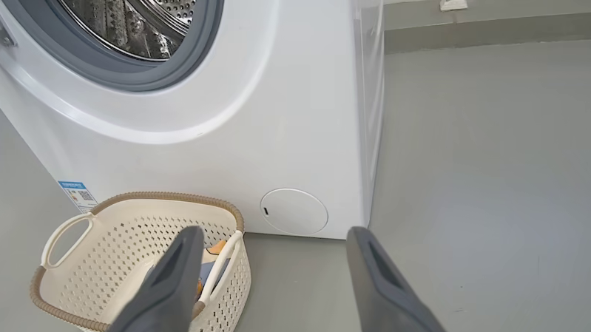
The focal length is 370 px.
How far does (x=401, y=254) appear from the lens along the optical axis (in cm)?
55.8

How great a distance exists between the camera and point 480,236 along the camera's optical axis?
56.3cm

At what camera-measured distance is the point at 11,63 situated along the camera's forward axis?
501 mm

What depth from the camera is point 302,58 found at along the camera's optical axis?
1.293 feet

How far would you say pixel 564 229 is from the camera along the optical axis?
0.550m

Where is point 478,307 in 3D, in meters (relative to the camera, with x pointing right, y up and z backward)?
(0.231, -0.180, -0.478)

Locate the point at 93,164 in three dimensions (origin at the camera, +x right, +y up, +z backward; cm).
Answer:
(-34.5, 0.2, -59.8)

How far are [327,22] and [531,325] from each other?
42.2 cm

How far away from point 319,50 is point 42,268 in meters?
0.472

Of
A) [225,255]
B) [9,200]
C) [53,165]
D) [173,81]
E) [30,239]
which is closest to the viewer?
[225,255]

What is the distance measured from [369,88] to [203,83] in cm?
21.6

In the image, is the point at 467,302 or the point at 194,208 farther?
the point at 194,208

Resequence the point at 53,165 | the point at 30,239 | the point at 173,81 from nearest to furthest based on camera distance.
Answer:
1. the point at 173,81
2. the point at 53,165
3. the point at 30,239

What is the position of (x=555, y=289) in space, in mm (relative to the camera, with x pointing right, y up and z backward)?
(328, -157, -481)

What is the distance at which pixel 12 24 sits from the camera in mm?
467

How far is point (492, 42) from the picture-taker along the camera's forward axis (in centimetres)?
101.3

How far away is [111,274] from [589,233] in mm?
724

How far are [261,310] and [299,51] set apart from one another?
358mm

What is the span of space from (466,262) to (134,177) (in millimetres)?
524

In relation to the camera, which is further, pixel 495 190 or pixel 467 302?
pixel 495 190

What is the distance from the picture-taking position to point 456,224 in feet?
1.933

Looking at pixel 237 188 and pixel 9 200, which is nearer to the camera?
pixel 237 188

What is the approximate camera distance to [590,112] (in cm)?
74.7
